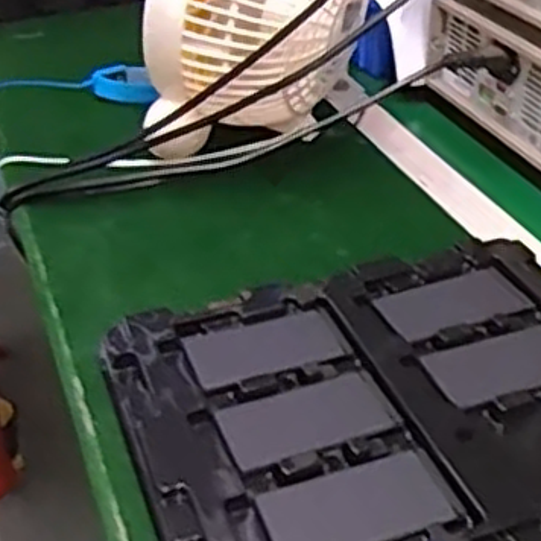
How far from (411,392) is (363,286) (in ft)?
0.303

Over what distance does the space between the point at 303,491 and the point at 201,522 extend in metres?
0.049

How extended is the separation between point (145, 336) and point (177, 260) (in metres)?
0.104

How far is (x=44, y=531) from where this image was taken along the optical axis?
144.2cm

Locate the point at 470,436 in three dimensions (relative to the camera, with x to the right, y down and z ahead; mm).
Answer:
(101, 82, 488)

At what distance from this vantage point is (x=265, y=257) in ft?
2.114

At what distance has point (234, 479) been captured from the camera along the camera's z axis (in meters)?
0.463

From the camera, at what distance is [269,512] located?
0.445m

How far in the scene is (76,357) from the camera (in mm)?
559

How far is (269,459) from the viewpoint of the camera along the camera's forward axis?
0.471 meters

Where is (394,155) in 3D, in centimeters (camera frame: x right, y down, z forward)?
(10.4, -9.6, 77.3)

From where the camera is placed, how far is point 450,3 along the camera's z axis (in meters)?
0.793

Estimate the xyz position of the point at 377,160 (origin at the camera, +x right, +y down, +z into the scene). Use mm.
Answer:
(88, -91, 759)

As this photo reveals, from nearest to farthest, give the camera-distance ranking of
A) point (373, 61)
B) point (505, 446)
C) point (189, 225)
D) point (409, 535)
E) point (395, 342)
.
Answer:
point (409, 535) < point (505, 446) < point (395, 342) < point (189, 225) < point (373, 61)

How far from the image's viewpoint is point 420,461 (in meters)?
0.472

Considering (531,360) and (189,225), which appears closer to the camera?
(531,360)

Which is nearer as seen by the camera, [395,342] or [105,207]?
[395,342]

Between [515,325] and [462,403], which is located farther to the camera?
[515,325]

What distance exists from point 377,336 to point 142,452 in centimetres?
15.3

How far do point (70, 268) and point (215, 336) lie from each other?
14.4 centimetres

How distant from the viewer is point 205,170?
74.1cm

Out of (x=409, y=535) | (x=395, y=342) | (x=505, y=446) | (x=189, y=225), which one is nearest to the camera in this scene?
(x=409, y=535)

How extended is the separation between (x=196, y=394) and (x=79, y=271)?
0.535 feet
